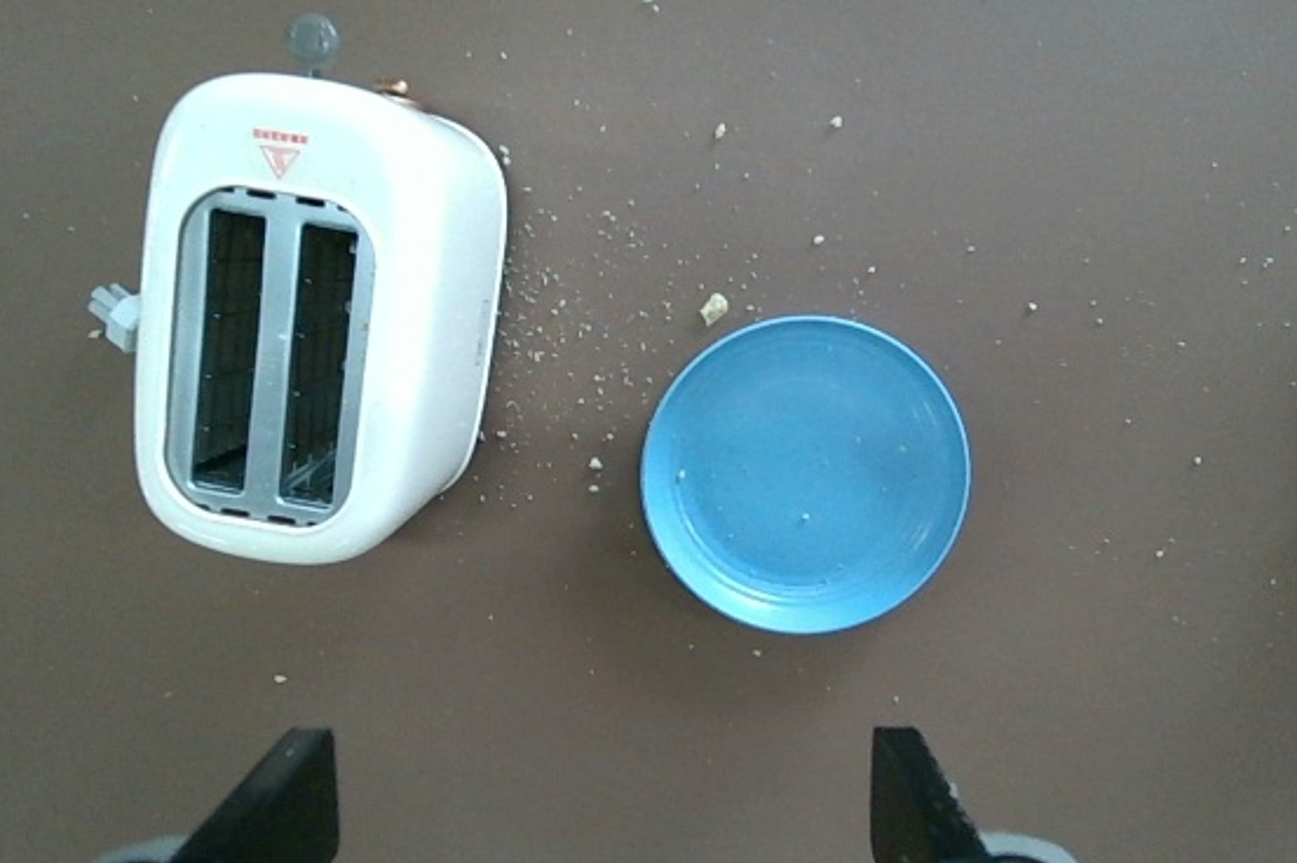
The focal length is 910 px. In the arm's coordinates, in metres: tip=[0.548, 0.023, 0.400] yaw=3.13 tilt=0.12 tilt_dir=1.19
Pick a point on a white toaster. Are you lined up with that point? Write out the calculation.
White toaster: pixel (324, 254)
Where the gripper would land: (673, 382)
Error right in the picture ≈ -0.154 m
Error up in the picture ≈ 0.082 m
Picture right, in the arm's axes = (cos(yaw), sin(yaw)) = (cos(3.13), sin(3.13)) = (-1.000, 0.012)
Picture up, in the arm's axes = (-sin(yaw), cos(yaw)) = (-0.012, -1.000)
Move = error right × picture right + error up × picture up = -0.154 × (-1.000, 0.012) + 0.082 × (-0.012, -1.000) = (0.153, -0.084) m
Goal = tip + move = (0.548, 0.023) + (0.153, -0.084) = (0.701, -0.061) m
Distance to move = √(0.153² + (-0.084)²) = 0.175 m
Lined up (within 0.02 m)? 0.175 ≥ 0.02, so no
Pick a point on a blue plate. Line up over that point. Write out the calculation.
Blue plate: pixel (805, 463)
Where the gripper would land: (673, 382)
Error right in the picture ≈ 0.080 m
Error up in the picture ≈ -0.056 m
Picture right, in the arm's axes = (cos(yaw), sin(yaw)) = (cos(3.13), sin(3.13)) = (-1.000, 0.012)
Picture up, in the arm's axes = (-sin(yaw), cos(yaw)) = (-0.012, -1.000)
Move = error right × picture right + error up × picture up = 0.080 × (-1.000, 0.012) + (-0.056) × (-0.012, -1.000) = (-0.079, 0.057) m
Goal = tip + move = (0.548, 0.023) + (-0.079, 0.057) = (0.469, 0.080) m
Distance to move = √((-0.079)² + 0.057²) = 0.097 m
Lined up before the move (within 0.02 m)? 0.097 ≥ 0.02, so no
